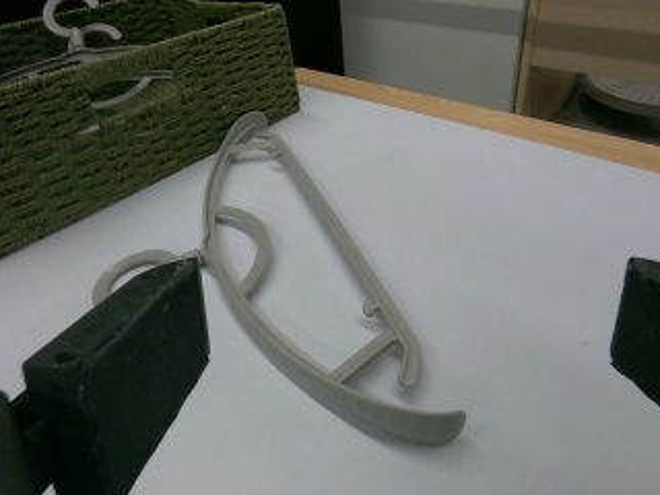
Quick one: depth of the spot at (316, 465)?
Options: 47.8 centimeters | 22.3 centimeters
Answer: 22.3 centimeters
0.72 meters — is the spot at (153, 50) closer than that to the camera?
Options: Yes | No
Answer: Yes
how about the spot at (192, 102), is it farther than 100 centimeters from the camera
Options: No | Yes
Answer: No
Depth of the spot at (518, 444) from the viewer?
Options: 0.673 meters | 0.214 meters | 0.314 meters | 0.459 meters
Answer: 0.214 meters
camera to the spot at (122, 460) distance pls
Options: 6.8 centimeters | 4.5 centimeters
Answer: 6.8 centimeters
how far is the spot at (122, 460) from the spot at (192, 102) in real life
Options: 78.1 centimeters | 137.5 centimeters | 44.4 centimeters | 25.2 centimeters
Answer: 44.4 centimeters
